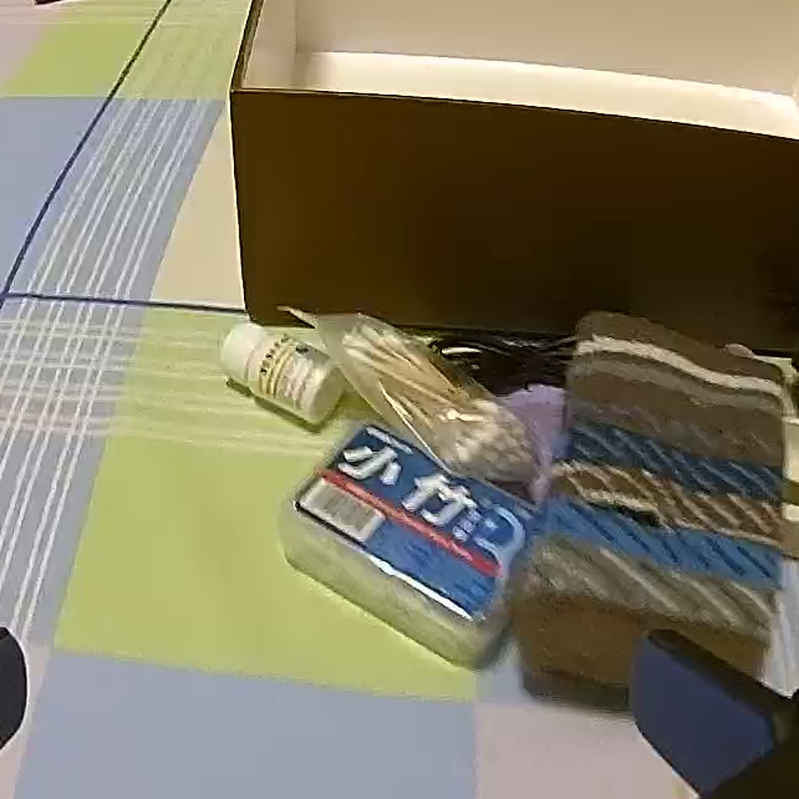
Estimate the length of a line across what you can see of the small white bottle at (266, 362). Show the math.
Real size ~ 5.2 cm
Edges: (223, 339), (337, 401)
Size in the image = sqrt((337 - 223)**2 + (401 - 339)**2) = 130 px
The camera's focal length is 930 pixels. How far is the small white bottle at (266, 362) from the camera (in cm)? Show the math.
Distance from the camera = focal length * real size / size in the image = 930 * 5.2 / 130 = 37.2 cm
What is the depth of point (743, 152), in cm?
31.6
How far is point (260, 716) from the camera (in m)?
0.29
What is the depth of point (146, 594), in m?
0.32
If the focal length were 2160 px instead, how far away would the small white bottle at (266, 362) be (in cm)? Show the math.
Distance from the camera = focal length * real size / size in the image = 2160 * 5.2 / 130 = 86.4 cm
